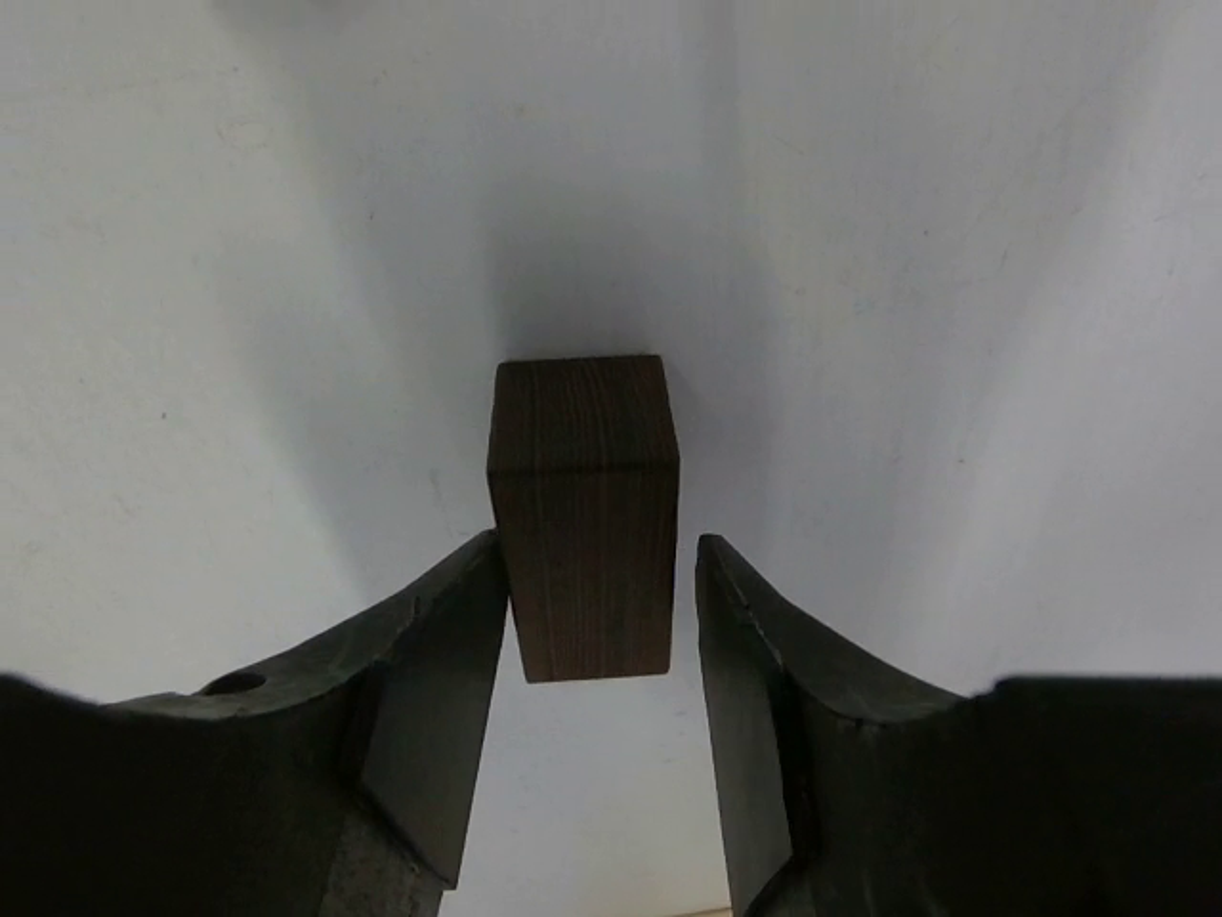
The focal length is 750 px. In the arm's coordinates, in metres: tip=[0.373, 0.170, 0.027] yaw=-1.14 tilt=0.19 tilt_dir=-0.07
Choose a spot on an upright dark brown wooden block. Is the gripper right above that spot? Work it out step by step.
Upright dark brown wooden block: pixel (587, 512)
Where the gripper would land: (599, 547)
Gap right in the picture ≈ -0.002 m
Gap up in the picture ≈ 0.026 m
Picture right, in the arm's axes = (cos(yaw), sin(yaw)) = (cos(-1.14), sin(-1.14)) = (0.418, -0.909)
Picture up, in the arm's axes = (-sin(yaw), cos(yaw)) = (0.909, 0.418)
Move = gap right · picture right + gap up · picture up = -0.002 · (0.418, -0.909) + 0.026 · (0.909, 0.418) = (0.023, 0.013) m
Goal = tip + move = (0.373, 0.170) + (0.023, 0.013) = (0.396, 0.183) m
Length of the move = √(0.023² + 0.013²) = 0.026 m
Lined up (within 0.02 m)? 0.026 ≥ 0.02, so no
